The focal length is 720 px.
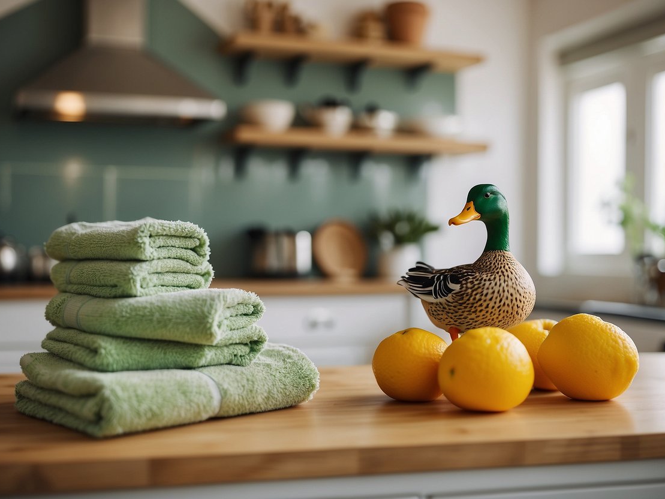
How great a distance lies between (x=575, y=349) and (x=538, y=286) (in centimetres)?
327

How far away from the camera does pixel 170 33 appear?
338 cm

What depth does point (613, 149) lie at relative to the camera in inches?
144

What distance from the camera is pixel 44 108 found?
281 centimetres

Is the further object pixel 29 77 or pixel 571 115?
pixel 571 115

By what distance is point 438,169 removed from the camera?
384 cm

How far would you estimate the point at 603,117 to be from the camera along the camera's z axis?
3716 millimetres

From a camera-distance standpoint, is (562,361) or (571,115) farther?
(571,115)

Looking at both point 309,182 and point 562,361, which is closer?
point 562,361

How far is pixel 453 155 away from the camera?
152 inches

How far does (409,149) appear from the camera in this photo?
348 centimetres

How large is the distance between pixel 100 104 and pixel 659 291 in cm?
241

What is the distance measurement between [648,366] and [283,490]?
29.3 inches

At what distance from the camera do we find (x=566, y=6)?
3669mm

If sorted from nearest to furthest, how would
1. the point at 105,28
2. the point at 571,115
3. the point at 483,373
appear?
the point at 483,373 < the point at 105,28 < the point at 571,115

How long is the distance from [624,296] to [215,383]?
3.02m

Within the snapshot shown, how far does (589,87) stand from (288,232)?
179 centimetres

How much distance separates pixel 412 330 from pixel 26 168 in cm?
281

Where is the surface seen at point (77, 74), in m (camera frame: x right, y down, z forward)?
(-1.04, -0.71, 2.90)

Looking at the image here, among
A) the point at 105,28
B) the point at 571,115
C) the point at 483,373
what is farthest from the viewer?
the point at 571,115

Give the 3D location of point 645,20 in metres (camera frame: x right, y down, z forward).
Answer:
(1.46, -1.07, 3.35)

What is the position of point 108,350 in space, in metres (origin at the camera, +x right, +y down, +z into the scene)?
(-0.22, 0.10, 0.71)

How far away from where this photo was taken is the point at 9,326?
2653mm
